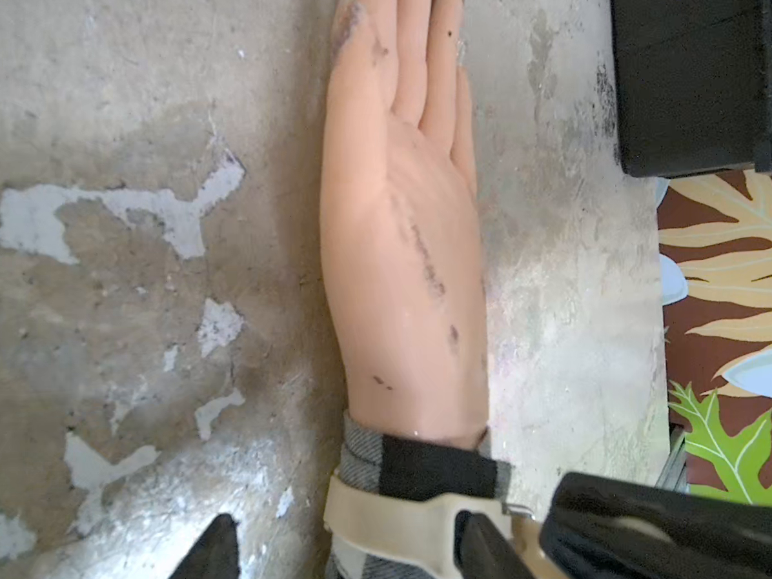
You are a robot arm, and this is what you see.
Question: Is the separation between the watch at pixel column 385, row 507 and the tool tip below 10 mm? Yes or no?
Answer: No.

